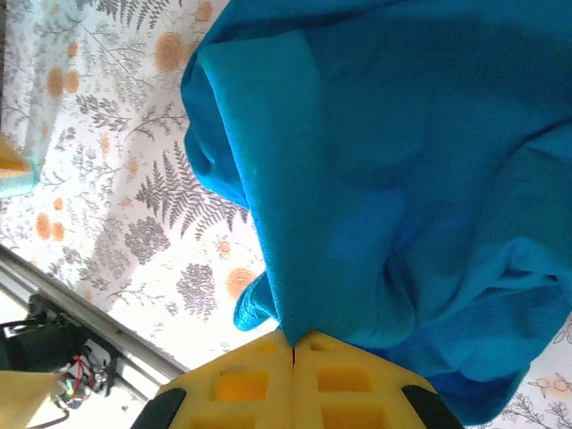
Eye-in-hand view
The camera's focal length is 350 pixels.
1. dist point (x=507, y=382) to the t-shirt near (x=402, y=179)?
They're about 5.4 inches apart.
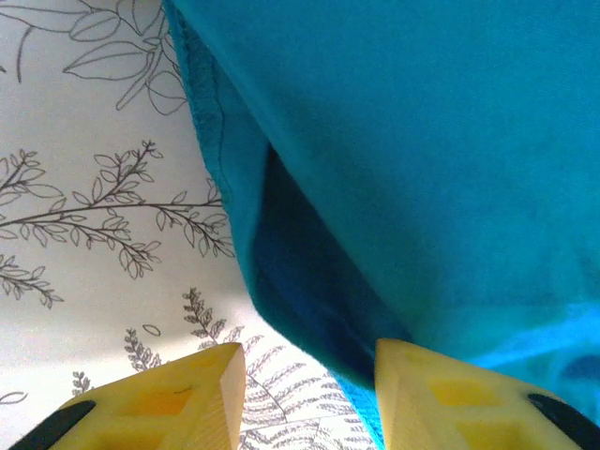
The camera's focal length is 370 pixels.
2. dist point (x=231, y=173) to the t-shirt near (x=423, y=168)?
They're about 2.0 inches apart.
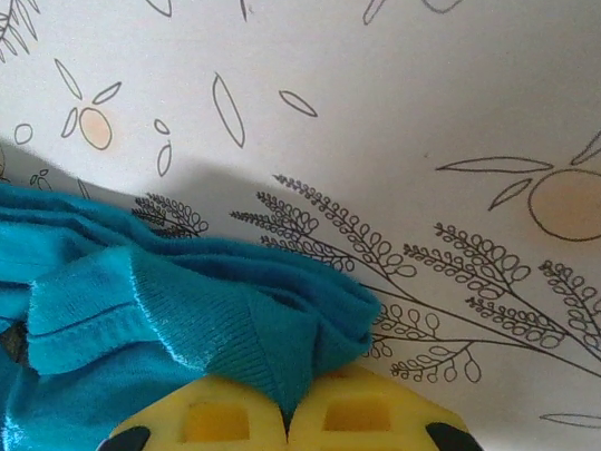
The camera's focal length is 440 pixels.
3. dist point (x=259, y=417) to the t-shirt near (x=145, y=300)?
They're about 1.1 inches apart.
